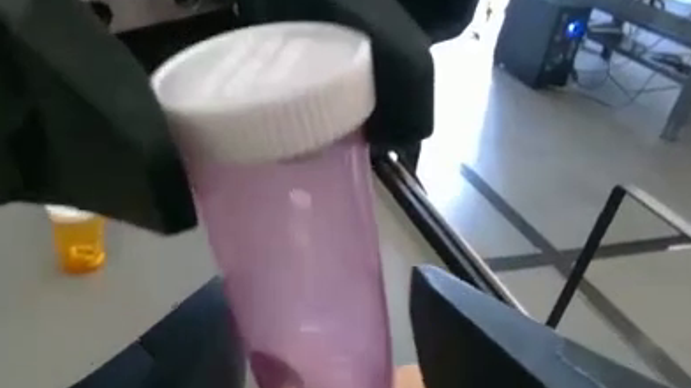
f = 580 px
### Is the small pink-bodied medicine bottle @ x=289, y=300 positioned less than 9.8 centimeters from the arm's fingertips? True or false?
true

